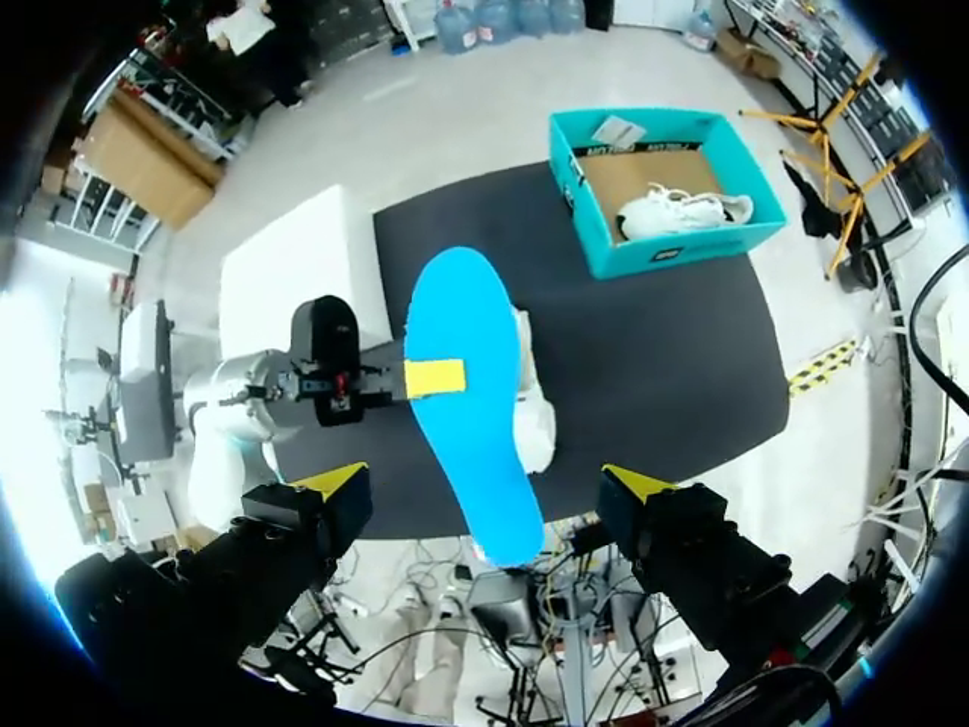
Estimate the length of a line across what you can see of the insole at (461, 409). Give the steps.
Real size ≈ 7.6 cm
Endpoints: (415, 415), (516, 402)
Size in the image = √((516 − 415)² + (415 − 402)²) = 102 px
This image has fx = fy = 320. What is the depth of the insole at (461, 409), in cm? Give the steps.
Distance = focal length × real size / size in the image = 320 × 7.6 / 102 = 23.8 cm
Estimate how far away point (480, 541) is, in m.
0.232
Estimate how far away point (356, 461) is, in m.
0.605
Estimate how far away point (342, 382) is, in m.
0.225
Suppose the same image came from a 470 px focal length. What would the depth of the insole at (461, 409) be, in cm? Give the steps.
Distance = focal length × real size / size in the image = 470 × 7.6 / 102 = 35.0 cm
